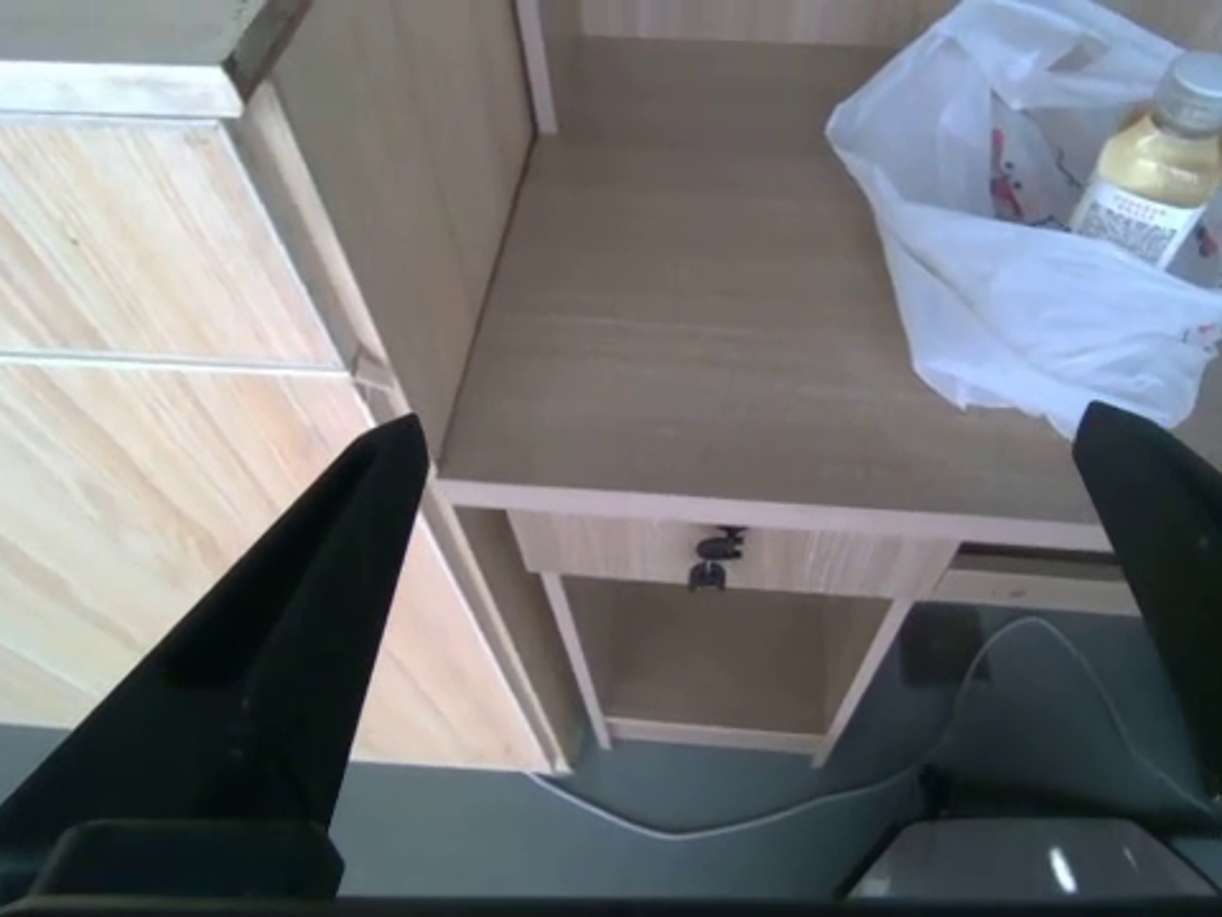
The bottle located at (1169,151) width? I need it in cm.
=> 5.6
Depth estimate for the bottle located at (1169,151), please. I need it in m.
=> 0.428
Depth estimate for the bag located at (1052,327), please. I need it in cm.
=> 46.2
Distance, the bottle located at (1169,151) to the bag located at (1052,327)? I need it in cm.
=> 10.1
